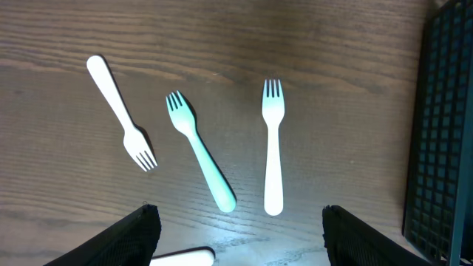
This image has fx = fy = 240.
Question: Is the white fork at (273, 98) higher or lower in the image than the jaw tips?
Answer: In the image, the white fork at (273, 98) appears higher than the jaw tips.

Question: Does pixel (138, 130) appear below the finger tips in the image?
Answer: No.

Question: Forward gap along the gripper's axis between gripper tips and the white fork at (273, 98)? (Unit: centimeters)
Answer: 19.7 cm or so.

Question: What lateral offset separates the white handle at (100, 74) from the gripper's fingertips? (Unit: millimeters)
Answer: Maybe 173 mm to the left.

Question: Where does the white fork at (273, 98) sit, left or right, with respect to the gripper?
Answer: My answer: right.

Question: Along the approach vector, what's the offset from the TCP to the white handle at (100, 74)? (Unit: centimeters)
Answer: The white handle at (100, 74) is 23.0 cm ahead.

